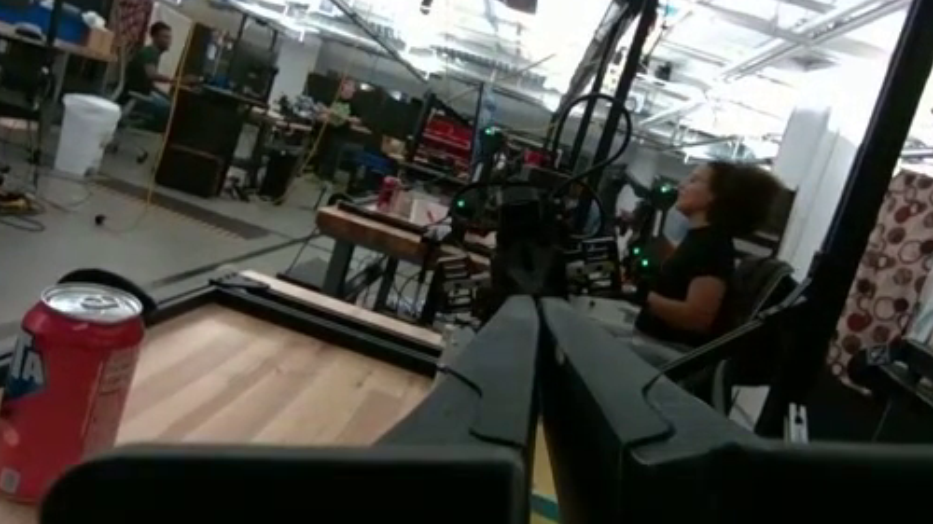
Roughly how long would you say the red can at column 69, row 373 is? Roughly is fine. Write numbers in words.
thirteen centimetres
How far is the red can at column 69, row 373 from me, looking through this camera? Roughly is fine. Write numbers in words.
thirty-six centimetres
